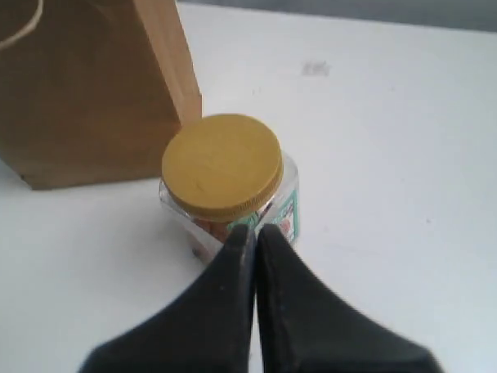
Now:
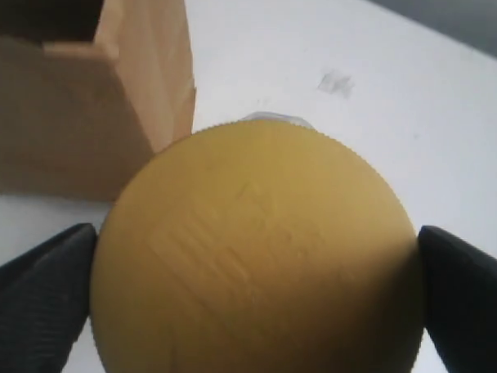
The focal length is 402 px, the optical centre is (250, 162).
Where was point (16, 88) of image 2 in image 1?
[61, 6]
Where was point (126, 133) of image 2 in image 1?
[140, 51]
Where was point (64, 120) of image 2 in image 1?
[95, 43]
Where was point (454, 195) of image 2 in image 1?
[441, 120]
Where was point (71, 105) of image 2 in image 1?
[98, 19]
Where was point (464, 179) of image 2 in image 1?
[447, 107]
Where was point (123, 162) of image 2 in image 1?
[144, 100]
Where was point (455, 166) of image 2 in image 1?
[436, 99]
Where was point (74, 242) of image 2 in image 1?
on the gripper
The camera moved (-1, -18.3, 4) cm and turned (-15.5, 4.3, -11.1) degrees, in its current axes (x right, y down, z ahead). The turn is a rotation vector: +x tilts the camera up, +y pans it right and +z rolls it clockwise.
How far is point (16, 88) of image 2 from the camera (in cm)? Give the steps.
In image 1: (61, 6)
Lens distortion: small
Corrected for the turn = (61, 6) rotated by (15.5, -4.3, 11.1) degrees = (38, -195)
Disparity in y = -195 − 88 = -283 px
Pixels from centre = -195 − 162 = -357 px
Depth = (focal length × move down − pixels from centre × move ahead) ÷ disparity = (402 × (-18.3) − (-357) × 4) ÷ (-283) = (-7356.6 − (-1428)) ÷ (-283) = -5928.6 ÷ (-283) = 20.9 cm
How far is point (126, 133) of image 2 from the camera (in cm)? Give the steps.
In image 1: (140, 51)
Lens distortion: small
Corrected for the turn = (140, 51) rotated by (15.5, -4.3, 11.1) degrees = (129, -110)
Disparity in y = -110 − 133 = -243 px
Pixels from centre = -110 − 162 = -272 px
Depth = (focal length × move down − pixels from centre × move ahead) ÷ disparity = (402 × (-18.3) − (-272) × 4) ÷ (-243) = (-7356.6 − (-1088)) ÷ (-243) = -6268.6 ÷ (-243) = 25.8 cm
